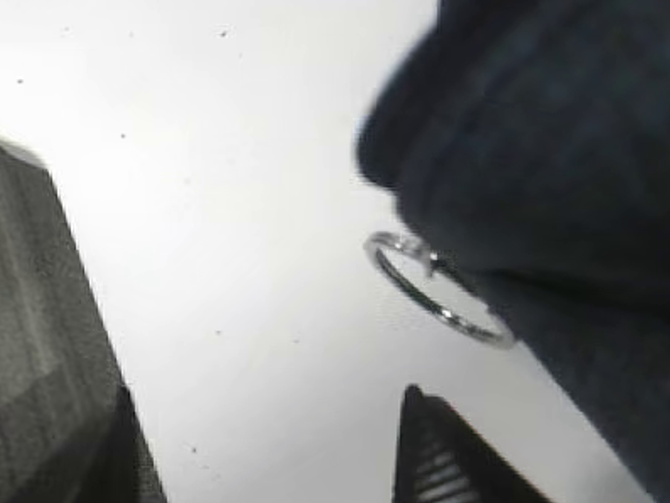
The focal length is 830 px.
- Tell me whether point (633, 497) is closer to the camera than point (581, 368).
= no
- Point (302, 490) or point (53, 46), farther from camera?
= point (53, 46)
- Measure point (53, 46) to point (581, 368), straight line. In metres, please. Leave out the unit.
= 0.277
